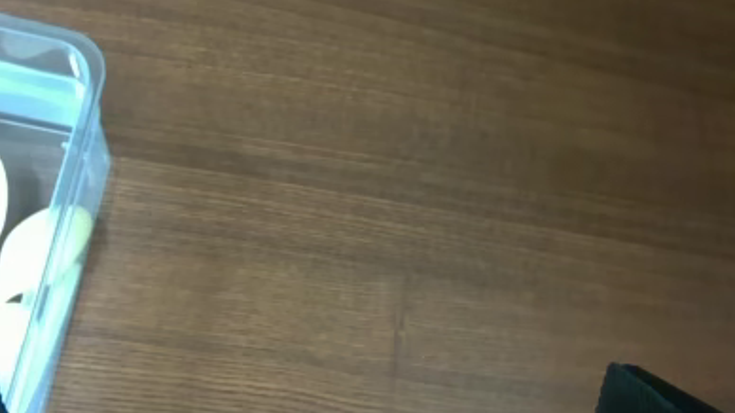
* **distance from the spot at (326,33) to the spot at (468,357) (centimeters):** 21.6
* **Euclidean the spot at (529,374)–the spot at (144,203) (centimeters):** 23.6
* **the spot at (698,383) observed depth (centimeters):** 38.6
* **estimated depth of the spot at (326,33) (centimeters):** 39.4
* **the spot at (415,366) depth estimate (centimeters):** 34.7
